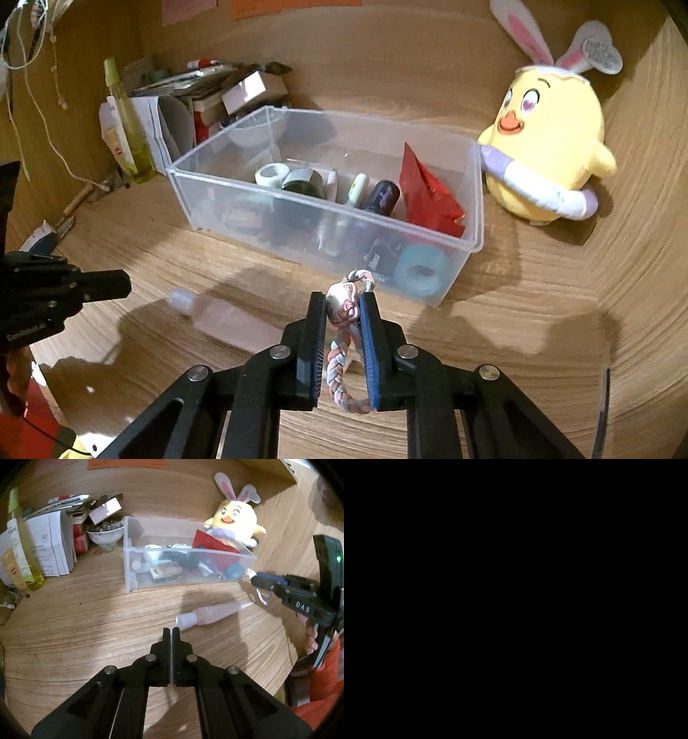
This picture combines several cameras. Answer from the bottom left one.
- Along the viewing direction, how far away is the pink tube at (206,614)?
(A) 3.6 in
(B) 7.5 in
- (B)
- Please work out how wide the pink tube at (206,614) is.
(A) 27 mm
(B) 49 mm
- (A)
